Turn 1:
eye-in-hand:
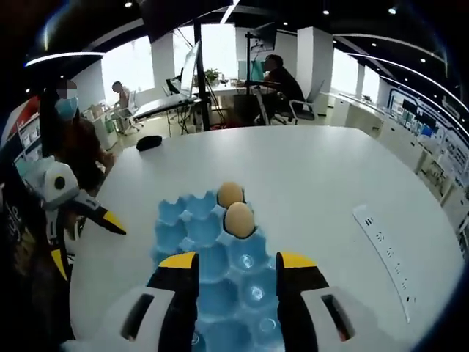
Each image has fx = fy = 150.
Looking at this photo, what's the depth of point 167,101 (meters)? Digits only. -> 0.568
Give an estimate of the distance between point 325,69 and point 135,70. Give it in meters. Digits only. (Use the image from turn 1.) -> 5.184
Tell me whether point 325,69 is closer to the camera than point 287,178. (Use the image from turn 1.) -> No
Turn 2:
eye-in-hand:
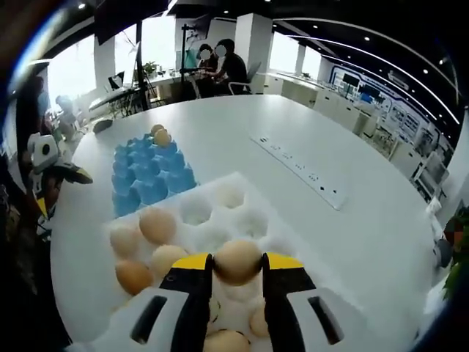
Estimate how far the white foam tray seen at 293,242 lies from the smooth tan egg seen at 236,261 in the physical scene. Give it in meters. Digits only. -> 0.106
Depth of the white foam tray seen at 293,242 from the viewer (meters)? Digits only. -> 0.171
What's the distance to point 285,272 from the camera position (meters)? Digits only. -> 0.075
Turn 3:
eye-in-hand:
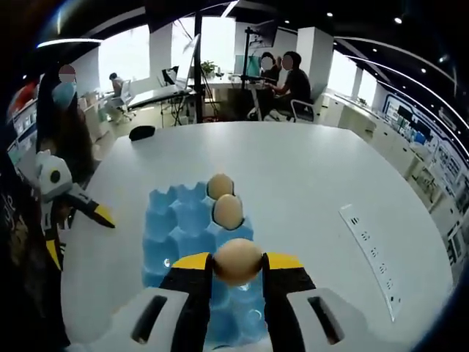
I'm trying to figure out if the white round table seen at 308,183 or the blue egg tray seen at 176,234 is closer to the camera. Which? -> blue egg tray
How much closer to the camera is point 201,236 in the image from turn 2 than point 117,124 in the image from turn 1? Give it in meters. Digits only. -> 2.604
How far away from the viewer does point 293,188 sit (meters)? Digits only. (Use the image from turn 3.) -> 0.307
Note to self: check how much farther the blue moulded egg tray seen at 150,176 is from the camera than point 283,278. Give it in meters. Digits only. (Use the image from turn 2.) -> 0.164
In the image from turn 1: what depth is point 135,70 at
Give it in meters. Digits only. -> 2.743
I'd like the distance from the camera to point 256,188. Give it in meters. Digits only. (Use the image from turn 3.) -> 0.298
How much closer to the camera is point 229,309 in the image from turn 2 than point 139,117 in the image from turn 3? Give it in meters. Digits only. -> 2.748
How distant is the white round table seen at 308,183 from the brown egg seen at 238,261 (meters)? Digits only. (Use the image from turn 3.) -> 0.277
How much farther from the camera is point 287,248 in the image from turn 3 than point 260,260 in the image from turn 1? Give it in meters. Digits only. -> 0.045
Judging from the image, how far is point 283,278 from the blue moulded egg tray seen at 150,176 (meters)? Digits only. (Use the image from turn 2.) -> 0.246
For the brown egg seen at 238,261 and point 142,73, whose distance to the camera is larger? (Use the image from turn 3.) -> point 142,73
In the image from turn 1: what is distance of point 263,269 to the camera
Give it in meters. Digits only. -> 0.150
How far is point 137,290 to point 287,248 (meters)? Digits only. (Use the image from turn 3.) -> 0.225
